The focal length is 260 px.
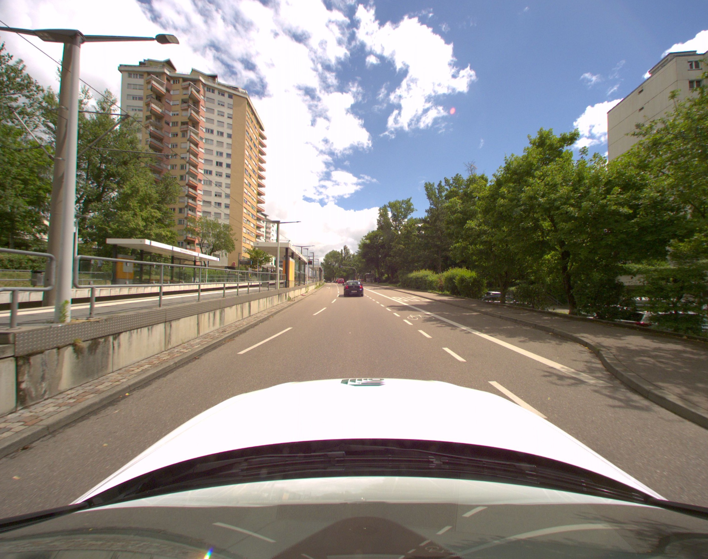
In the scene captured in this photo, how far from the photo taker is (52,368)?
128 inches

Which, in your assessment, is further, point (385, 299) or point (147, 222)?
point (147, 222)

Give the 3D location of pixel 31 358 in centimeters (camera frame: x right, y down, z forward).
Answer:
(-374, 91, 302)

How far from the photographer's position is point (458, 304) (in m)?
14.2

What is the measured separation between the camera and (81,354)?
3.62 meters

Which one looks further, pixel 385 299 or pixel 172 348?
pixel 385 299

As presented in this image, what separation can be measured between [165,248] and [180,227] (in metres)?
56.4

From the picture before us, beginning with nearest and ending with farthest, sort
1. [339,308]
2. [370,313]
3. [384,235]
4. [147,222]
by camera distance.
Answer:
[370,313]
[339,308]
[147,222]
[384,235]

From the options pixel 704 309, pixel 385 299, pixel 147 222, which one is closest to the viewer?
pixel 704 309

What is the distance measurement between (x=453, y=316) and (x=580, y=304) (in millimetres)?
4205

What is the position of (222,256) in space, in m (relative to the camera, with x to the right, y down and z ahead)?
(-36.13, -5.62, 70.34)

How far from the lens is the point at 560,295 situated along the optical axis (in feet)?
37.0

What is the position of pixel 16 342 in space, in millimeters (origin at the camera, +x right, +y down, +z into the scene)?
(-3749, 702, 2899)

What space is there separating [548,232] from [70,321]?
12675 millimetres

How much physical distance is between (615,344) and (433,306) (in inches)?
367

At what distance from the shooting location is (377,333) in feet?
24.2

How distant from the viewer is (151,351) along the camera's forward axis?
4959 millimetres

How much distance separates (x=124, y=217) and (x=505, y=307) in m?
35.9

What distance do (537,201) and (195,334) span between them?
36.7 feet

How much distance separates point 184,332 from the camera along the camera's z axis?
19.7ft

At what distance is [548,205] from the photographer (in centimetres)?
874

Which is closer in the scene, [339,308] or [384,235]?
[339,308]

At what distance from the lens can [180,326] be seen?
19.4ft
